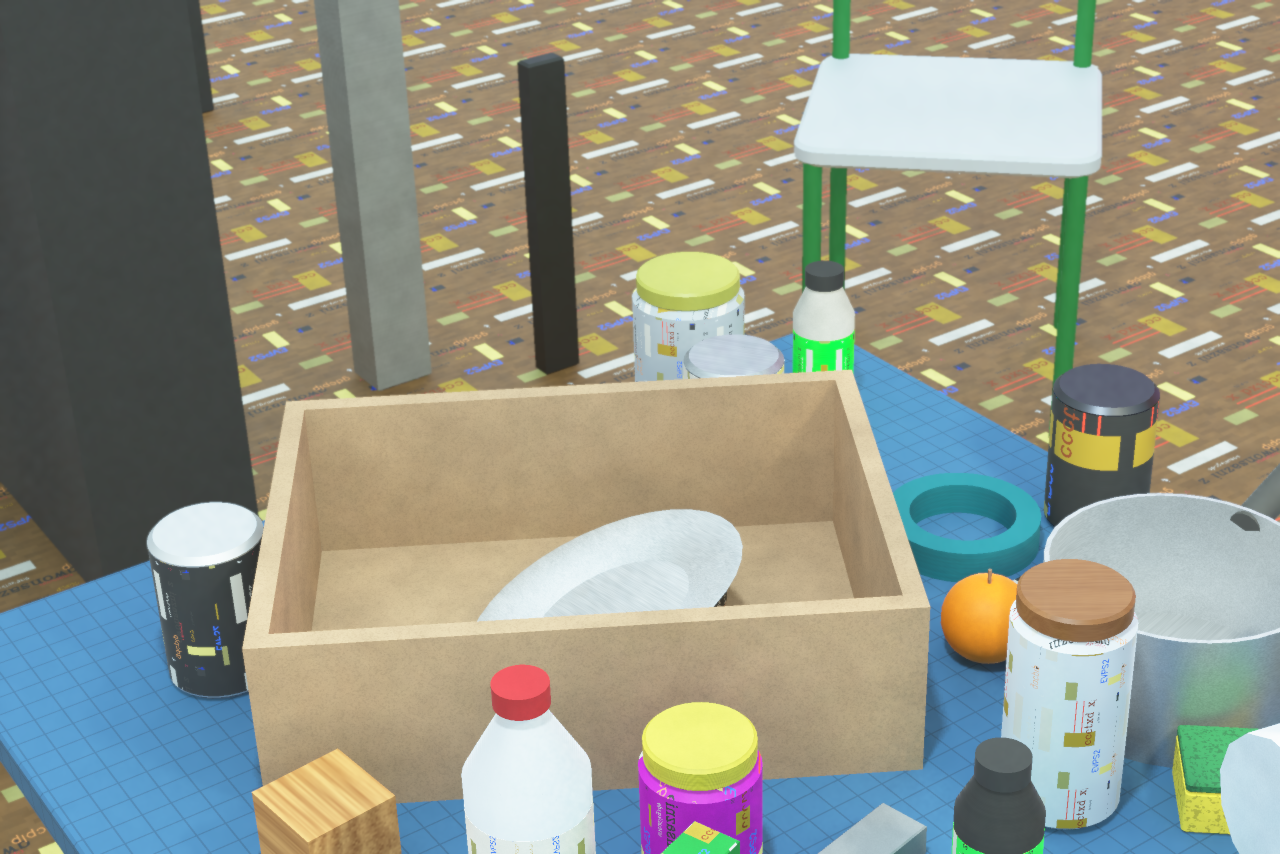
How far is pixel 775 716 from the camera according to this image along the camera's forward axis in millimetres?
1244

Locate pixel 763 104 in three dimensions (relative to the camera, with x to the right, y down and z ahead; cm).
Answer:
(26.5, -69.2, 444.7)

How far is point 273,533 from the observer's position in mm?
1304

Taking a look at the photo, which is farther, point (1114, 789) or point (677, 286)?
point (677, 286)

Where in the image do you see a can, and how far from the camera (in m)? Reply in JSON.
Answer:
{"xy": [205, 594], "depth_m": 1.310}

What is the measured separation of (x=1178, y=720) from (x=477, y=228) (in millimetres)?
2798

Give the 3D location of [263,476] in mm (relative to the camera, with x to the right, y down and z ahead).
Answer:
(-568, 75, 3130)

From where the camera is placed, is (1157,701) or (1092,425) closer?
(1157,701)

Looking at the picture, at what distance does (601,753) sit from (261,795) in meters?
0.205

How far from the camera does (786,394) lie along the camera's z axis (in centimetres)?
146.4

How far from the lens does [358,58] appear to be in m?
3.091

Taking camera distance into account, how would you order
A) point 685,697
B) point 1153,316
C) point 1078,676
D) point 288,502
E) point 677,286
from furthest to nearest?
point 1153,316 > point 677,286 > point 288,502 > point 685,697 > point 1078,676

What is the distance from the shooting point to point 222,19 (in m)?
5.066

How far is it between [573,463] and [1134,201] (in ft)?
8.810

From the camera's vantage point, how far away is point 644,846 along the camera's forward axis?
3.828 ft

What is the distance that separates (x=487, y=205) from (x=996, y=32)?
4.798ft

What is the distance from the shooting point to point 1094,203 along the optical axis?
12.905 ft

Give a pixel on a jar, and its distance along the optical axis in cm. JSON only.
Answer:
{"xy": [700, 776], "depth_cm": 111.7}

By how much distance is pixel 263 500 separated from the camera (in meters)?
3.069
